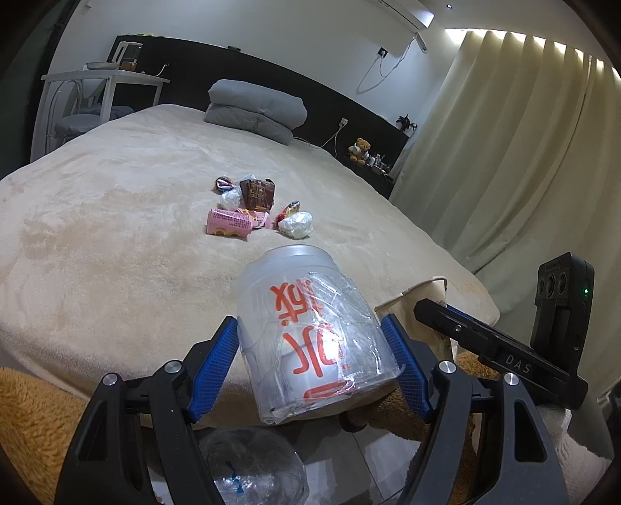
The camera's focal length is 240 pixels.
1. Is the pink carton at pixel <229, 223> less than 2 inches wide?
yes
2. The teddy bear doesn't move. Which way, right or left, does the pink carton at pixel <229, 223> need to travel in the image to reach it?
right
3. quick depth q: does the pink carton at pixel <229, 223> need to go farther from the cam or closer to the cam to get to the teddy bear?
farther
